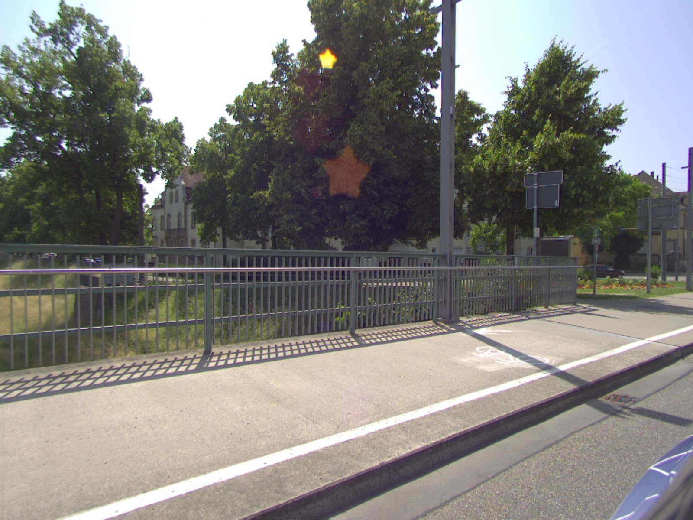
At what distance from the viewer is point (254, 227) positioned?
28.0 m

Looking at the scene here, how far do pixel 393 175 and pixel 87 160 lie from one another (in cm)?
2146

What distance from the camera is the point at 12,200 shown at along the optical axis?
75.2m

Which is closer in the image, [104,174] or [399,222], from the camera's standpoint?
[399,222]

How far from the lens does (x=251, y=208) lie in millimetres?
27035

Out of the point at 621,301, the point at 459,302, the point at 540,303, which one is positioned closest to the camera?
the point at 459,302

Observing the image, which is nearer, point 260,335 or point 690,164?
point 260,335

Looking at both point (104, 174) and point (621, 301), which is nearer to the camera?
point (621, 301)

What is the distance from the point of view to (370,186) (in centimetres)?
1924

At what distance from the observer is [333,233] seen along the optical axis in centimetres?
1889

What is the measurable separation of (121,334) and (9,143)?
1486cm

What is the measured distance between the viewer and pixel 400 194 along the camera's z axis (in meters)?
19.7

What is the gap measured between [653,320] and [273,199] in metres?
13.0

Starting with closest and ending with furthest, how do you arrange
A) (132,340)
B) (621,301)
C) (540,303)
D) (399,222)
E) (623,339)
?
(623,339), (540,303), (621,301), (399,222), (132,340)

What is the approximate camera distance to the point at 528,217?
18.0 meters

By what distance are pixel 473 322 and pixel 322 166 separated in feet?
38.4

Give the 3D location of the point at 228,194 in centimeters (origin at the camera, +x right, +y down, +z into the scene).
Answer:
(-848, -454, 3040)

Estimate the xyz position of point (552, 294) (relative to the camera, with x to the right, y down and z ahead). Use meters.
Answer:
(5.20, 0.84, 11.28)

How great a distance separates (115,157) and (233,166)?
13200 millimetres

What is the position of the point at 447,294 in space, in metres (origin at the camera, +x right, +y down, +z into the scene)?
(1.95, 0.65, 8.54)

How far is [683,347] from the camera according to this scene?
713 cm

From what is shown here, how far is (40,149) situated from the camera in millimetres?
28159

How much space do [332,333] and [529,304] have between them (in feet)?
22.8
